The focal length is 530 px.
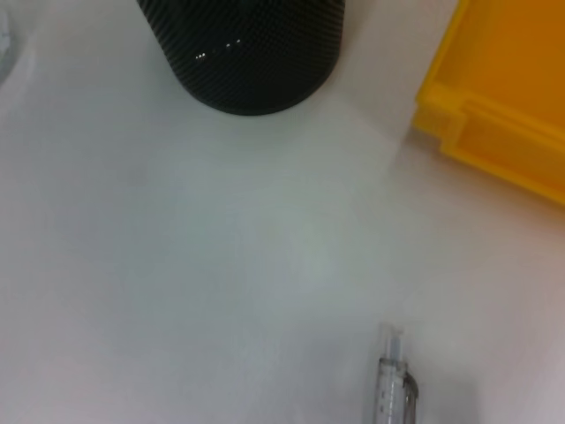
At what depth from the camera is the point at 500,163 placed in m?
0.192

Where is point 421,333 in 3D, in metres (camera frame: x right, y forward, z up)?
(0.052, 0.209, -0.047)

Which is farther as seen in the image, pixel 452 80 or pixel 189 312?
pixel 189 312

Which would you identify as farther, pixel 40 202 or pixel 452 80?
pixel 40 202

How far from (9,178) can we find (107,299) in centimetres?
6.8

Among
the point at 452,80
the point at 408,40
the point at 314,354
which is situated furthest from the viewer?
the point at 408,40

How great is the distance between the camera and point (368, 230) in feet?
0.717

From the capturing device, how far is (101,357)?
0.695ft

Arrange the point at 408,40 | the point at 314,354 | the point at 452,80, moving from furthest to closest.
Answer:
the point at 408,40 > the point at 314,354 > the point at 452,80

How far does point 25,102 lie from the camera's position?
23.7cm

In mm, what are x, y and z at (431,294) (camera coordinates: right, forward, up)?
(56, 212, -32)

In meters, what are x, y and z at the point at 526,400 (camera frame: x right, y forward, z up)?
(0.089, 0.201, -0.070)

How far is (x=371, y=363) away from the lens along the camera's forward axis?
207 mm

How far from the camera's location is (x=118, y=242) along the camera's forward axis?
22.1 centimetres

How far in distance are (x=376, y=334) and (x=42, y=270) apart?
137 millimetres

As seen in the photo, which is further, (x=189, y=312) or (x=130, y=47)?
(x=130, y=47)

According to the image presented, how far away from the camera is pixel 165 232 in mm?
222

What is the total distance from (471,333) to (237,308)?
0.300 feet

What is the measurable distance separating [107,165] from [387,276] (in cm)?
12.6

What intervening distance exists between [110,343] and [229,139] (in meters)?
0.096

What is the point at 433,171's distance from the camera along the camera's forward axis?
22.3 centimetres

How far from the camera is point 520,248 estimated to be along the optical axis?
214 millimetres

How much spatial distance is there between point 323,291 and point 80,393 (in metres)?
0.102
